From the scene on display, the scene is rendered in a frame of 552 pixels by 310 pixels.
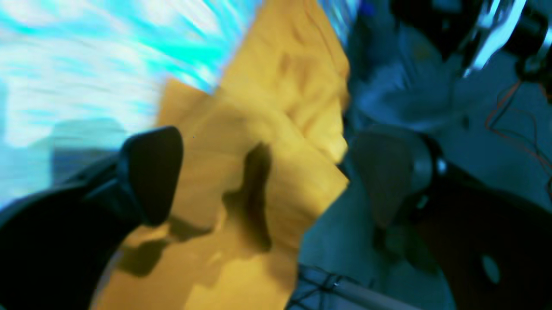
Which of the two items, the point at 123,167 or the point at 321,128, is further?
the point at 321,128

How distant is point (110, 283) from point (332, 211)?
1.729 metres

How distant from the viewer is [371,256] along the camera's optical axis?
7.030ft

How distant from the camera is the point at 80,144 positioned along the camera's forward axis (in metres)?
0.144

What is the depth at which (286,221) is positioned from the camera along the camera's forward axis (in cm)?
23.0

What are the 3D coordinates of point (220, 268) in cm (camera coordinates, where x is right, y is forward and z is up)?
(-5.0, 19.3, -9.1)

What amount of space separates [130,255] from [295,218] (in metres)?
0.138

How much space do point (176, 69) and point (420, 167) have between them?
7.38 inches

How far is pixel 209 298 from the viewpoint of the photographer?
187mm

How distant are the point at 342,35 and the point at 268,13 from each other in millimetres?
159

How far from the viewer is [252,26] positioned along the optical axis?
0.751 ft

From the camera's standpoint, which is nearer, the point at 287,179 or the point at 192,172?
the point at 192,172

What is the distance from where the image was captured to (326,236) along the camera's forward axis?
1721 mm

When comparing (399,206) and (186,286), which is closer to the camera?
(399,206)

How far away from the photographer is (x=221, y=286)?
192 millimetres

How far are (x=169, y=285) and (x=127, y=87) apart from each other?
145 mm

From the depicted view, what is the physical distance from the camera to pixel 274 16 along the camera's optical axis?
24.0 centimetres

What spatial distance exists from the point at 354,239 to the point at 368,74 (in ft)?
4.470

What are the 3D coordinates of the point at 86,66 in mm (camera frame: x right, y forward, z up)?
(-124, 148, 58)

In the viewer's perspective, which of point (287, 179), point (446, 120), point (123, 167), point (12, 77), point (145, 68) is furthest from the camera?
point (446, 120)

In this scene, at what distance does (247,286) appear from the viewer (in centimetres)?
20.4

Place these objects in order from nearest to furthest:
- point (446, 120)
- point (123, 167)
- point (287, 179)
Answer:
point (123, 167) → point (287, 179) → point (446, 120)

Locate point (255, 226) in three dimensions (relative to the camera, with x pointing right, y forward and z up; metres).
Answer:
(-0.023, 0.216, -0.064)
